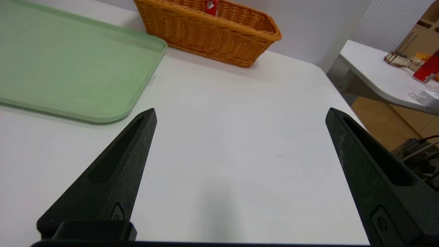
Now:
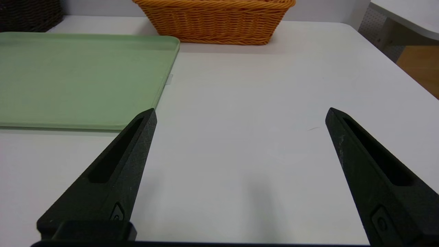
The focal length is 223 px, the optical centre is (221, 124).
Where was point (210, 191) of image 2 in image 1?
[179, 200]
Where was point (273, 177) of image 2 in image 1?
[240, 194]
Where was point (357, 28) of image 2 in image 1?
[326, 72]
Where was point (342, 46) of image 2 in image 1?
[313, 85]
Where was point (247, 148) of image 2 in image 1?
[219, 163]
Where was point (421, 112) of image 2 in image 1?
hidden
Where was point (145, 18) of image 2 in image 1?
[136, 13]
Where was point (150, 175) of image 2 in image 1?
hidden
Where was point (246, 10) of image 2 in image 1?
[237, 33]
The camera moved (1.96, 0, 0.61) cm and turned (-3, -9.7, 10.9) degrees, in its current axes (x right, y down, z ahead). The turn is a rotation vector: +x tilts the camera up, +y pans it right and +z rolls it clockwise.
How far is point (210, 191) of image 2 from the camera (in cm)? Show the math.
Same point in image 1: (179, 200)
Lens distortion: small
Without the rotation = (179, 200) rotated by (3, 9.7, -10.9) degrees = (231, 189)
Disparity in x = 231 - 210 = 21 px
Pixels from centre = 231 - 221 = 10 px
Depth = (focal length * move right - pixels from centre * move ahead) / disparity = (223 * 1.96 - 10 * 0.61) / 21 = (437.08 - 6.1) / 21 = 430.98 / 21 = 20.5 cm
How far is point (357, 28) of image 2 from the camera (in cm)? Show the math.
Same point in image 1: (326, 72)
Lens distortion: small
Without the rotation = (326, 72) rotated by (3, 9.7, -10.9) degrees = (364, 29)
Disparity in x = 364 - 357 = 7 px, too small to triangulate
Estimated depth ≈ 59.0 cm
